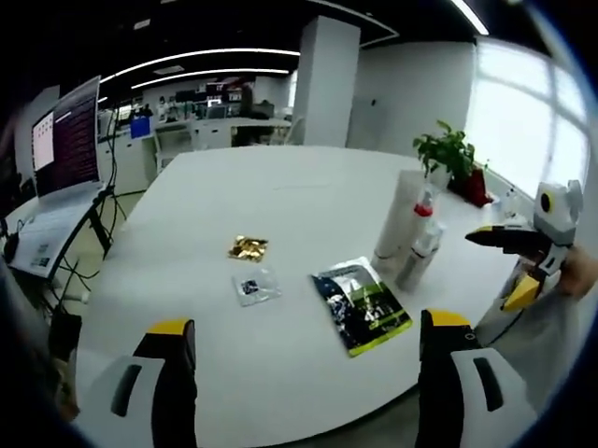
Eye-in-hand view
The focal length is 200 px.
Tell me if point (340, 255) is farther away than the spot at (280, 205).

No

Camera distance of point (381, 297)? Use inches.

11.3 inches

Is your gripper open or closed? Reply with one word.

Open

Point (391, 64) and the spot at (280, 205): distance? Use inches.

138.4 inches

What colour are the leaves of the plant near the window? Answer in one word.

Green

Depth-wise, how much farther is point (379, 121) than point (466, 223)? Use inches.

92.1 inches

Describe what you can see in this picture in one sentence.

A wide-angle view of an office shows a white table with a few small packets, some bottles and a potted plant on it, with gripper fingers at the bottom, another gripper on the right and a monitor on the left.

